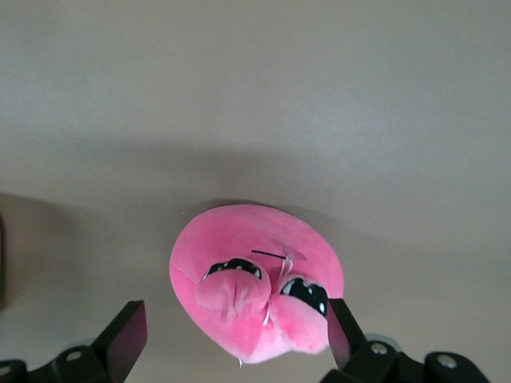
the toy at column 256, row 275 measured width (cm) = 17
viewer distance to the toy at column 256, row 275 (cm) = 25
